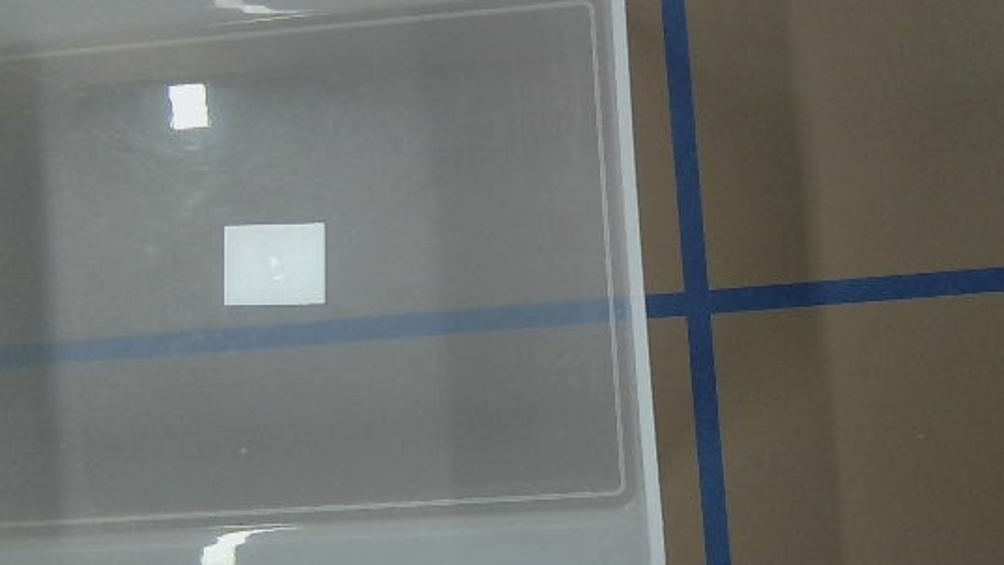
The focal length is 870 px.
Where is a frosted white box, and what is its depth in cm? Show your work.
Location: (272, 260)
Edges: (225, 264), (324, 264)
Apparent size = 324 - 225 = 99 px
Physical size ≈ 4.4 cm
Distance from the camera = focal length × physical size / apparent size = 870 × 4.4 / 99 = 38.7 cm
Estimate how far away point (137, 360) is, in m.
0.38
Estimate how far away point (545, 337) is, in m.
0.37
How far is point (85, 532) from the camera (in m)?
0.37
